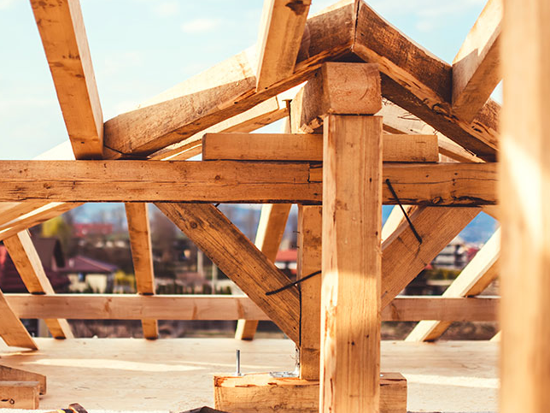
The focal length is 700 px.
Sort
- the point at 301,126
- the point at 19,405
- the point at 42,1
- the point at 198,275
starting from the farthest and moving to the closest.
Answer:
1. the point at 198,275
2. the point at 19,405
3. the point at 301,126
4. the point at 42,1

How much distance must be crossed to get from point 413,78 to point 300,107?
583 mm

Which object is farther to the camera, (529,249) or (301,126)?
(301,126)

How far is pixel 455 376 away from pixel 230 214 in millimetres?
19633

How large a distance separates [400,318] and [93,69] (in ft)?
13.6

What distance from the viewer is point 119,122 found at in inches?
126

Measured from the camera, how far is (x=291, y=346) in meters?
6.88

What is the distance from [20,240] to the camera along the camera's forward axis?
218 inches

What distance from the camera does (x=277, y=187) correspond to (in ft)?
10.7

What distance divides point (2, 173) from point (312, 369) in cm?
185

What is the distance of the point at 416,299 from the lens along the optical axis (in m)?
6.41

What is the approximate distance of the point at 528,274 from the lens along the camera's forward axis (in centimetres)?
104

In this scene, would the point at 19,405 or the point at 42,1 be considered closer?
the point at 42,1

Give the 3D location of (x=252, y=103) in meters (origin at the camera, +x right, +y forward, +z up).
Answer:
(-0.10, 2.97, 0.44)

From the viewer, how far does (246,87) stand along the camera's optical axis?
2791 millimetres

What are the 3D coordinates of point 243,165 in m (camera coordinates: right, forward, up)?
(-0.15, 3.27, 0.19)

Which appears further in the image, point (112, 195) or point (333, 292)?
point (112, 195)

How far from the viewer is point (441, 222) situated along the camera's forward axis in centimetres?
370

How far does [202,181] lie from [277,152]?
370 millimetres

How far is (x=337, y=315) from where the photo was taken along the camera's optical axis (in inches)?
99.4

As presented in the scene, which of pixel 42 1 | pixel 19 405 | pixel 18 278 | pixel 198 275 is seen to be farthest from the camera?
pixel 198 275

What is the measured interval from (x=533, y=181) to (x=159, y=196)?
237 centimetres

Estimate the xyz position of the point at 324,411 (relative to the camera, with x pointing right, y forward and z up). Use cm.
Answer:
(17, 257, -74)
